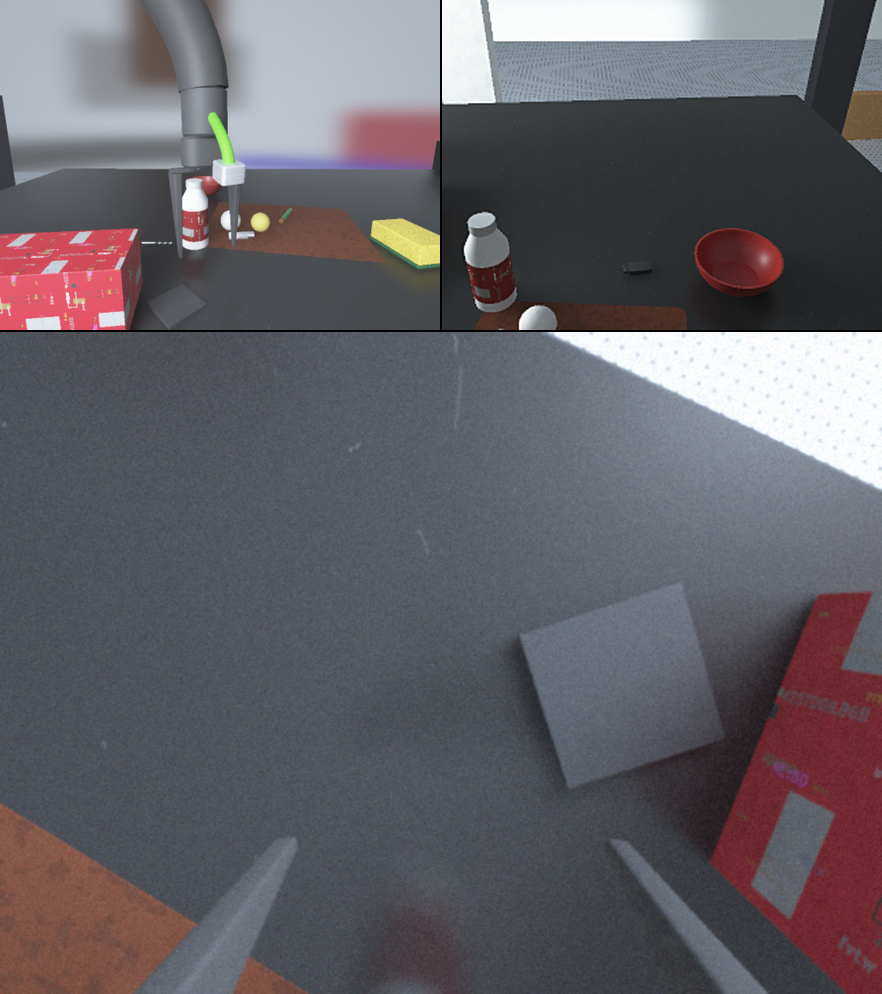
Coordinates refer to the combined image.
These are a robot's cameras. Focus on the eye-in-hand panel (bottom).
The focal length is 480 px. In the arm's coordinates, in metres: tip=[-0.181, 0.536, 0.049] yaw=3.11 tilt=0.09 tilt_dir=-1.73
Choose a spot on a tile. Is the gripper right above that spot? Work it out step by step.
Tile: pixel (622, 685)
Going straight down, the gripper lands at: (448, 782)
Gap right in the image ≈ 0.058 m
Gap up in the image ≈ 0.035 m
Image right, in the arm's axes = (cos(yaw), sin(yaw)) = (cos(3.11), sin(3.11)) = (-1.000, 0.032)
Image up, in the arm's axes = (-sin(yaw), cos(yaw)) = (-0.032, -1.000)
Move = gap right × image right + gap up × image up = 0.058 × (-1.000, 0.032) + 0.035 × (-0.032, -1.000) = (-0.059, -0.033) m
Goal = tip + move = (-0.181, 0.536) + (-0.059, -0.033) = (-0.240, 0.503) m
Length of the move = √((-0.059)² + (-0.033)²) = 0.068 m
Lined up (within 0.02 m)? 0.068 ≥ 0.02, so no
